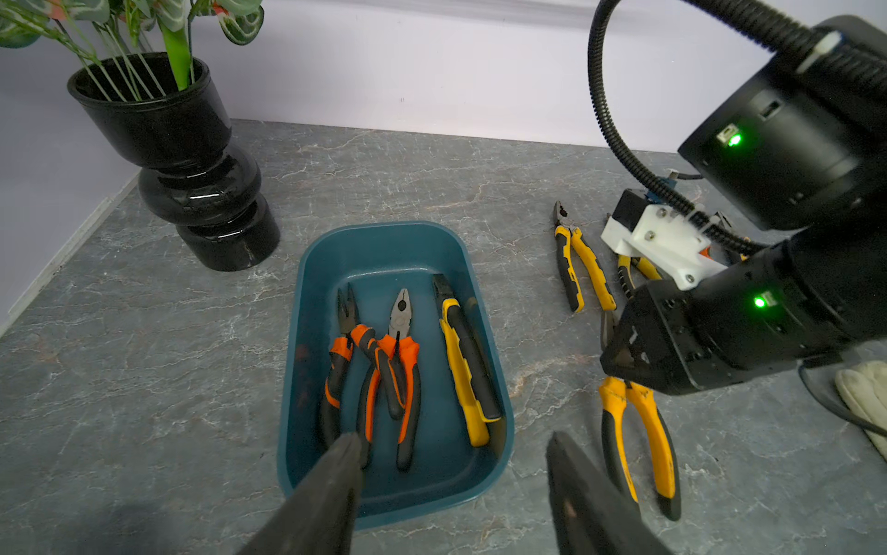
Query: What forward advance puts the fingertips level with the orange-black blunt-nosed pliers at (398, 345) (inches)? Digits only.
Result: 7.4
Query: gripper has to go right for the dark teal plastic storage box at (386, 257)? Yes or no?
Result: no
Query: Given the gripper's current pointing direction, how far ahead of the fingertips is the dark teal plastic storage box (inches)? Digits only.
Result: 10.7
Query: gripper to the orange-black blunt-nosed pliers at (398, 345): go left or go right?
Result: left
